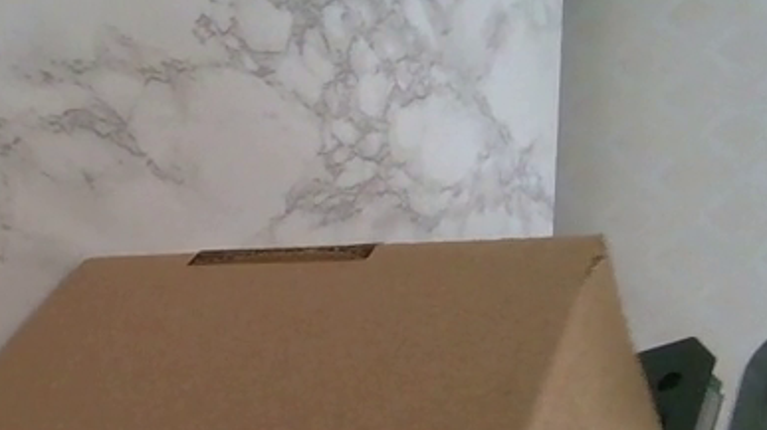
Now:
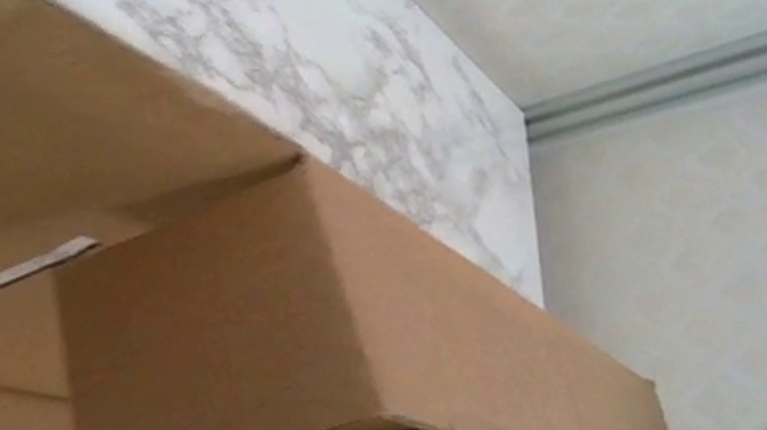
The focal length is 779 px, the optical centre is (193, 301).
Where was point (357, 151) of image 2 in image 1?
[331, 13]
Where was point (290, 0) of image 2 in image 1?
out of view
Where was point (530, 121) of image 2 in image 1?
out of view
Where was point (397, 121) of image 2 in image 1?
out of view
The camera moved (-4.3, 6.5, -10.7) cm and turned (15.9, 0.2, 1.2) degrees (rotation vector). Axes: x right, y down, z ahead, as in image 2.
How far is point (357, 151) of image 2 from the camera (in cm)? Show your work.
Match in image 1: (331, 13)
Lens distortion: small
With the camera's turn undone = (331, 13) rotated by (-15.9, -0.2, -1.2) degrees = (317, 239)
Parallax in y = 239 - 151 = 88 px
Pixels from centre = 239 - 301 = -62 px
Depth = (focal length * move down - pixels from centre * move ahead) / parallax = (779 * 6.5 - (-62) * (-10.7)) / 88 = (5063.5 - 663.4) / 88 = 4400.1 / 88 = 50.0 cm
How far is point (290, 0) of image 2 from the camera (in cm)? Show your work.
Match in image 1: out of view, so can't triangulate
Depth ≈ 47.1 cm
